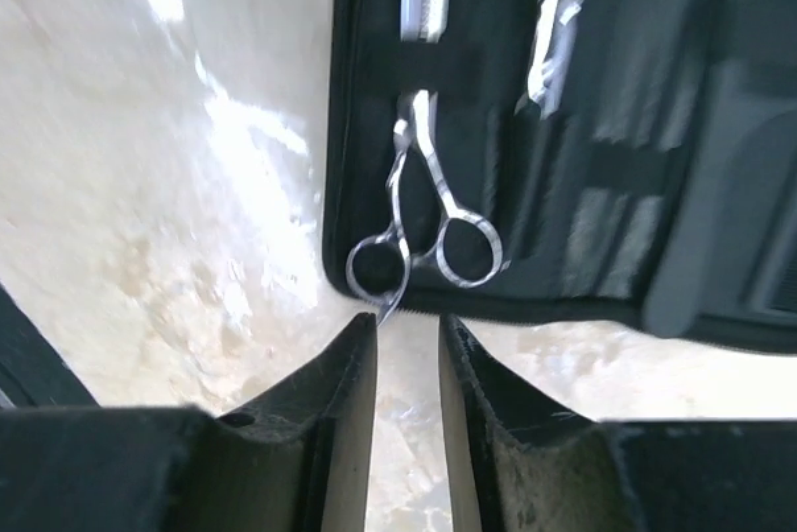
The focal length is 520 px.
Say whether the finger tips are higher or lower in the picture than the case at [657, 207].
lower
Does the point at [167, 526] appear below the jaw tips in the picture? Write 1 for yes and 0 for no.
1
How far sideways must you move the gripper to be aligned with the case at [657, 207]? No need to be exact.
right by 0.09 m
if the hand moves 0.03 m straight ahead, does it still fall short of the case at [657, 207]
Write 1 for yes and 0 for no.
1
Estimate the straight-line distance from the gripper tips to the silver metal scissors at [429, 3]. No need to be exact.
0.10 m
